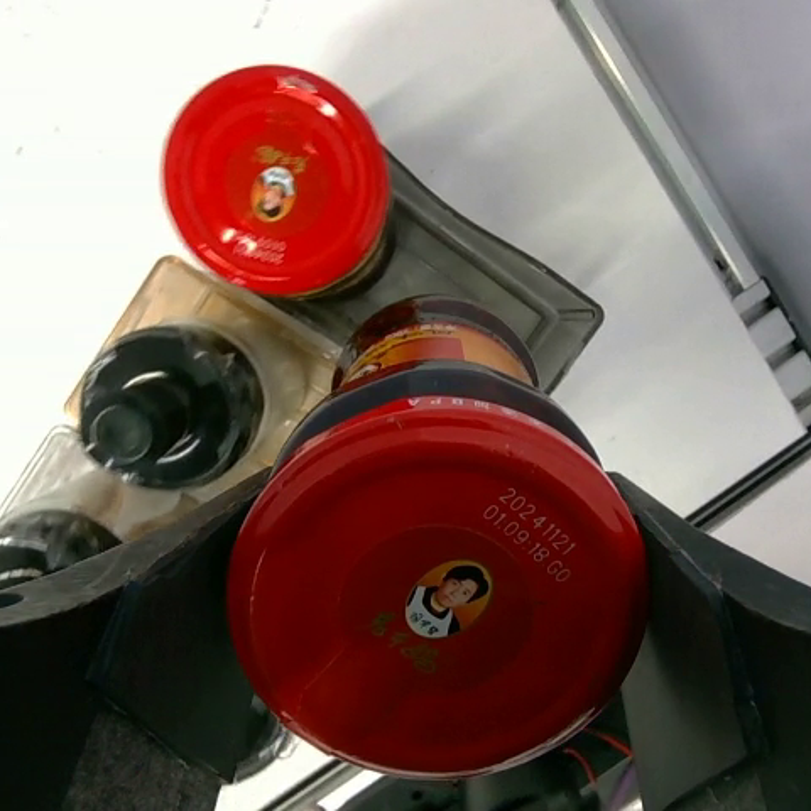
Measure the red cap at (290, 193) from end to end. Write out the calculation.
Real span ≈ 6.5 cm
Opposite edges: (194, 97), (359, 262)
Apparent span = √((359 - 194)² + (262 - 97)²) = 233 px
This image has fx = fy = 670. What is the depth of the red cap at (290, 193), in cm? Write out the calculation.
Distance from the camera = focal length · real span / apparent span = 670 · 6.5 / 233 = 18.7 cm
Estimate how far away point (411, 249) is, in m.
0.331
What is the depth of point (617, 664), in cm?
10.4
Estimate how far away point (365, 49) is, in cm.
31.7
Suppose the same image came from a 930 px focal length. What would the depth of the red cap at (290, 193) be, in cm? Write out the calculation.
Distance from the camera = focal length · real span / apparent span = 930 · 6.5 / 233 = 25.9 cm
